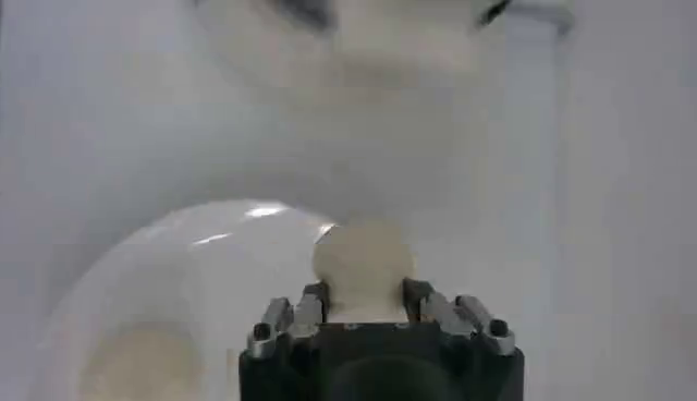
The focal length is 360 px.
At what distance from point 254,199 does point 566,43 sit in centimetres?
47.0

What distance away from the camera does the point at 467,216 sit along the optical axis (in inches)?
16.32

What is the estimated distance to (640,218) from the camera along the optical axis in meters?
0.505

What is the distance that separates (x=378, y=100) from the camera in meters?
0.388

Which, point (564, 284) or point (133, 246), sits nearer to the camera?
point (133, 246)

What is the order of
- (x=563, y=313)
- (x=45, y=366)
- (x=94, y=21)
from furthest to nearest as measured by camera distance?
(x=563, y=313)
(x=94, y=21)
(x=45, y=366)

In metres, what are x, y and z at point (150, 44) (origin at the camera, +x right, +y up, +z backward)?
(-0.182, 0.147, -0.320)

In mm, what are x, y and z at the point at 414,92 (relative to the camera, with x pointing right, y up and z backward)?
(72, 129, -404)

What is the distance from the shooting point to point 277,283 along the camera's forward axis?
0.332 meters

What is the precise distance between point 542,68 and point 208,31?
41.4cm

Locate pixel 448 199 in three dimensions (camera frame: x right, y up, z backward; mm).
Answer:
(111, 7, -408)

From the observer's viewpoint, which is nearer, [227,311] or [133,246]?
[133,246]

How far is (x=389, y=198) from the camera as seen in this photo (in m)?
0.385

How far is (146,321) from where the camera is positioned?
296 millimetres

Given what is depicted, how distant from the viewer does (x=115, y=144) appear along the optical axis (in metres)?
0.306

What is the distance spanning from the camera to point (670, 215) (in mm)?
526

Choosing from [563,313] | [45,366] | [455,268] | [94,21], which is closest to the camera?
[45,366]

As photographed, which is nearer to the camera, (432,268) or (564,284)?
(432,268)

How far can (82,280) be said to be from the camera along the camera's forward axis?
0.272m

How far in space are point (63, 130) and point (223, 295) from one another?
0.634ft

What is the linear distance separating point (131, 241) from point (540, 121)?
1.573ft

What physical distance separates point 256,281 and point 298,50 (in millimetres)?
233

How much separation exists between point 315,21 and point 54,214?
10.35 inches
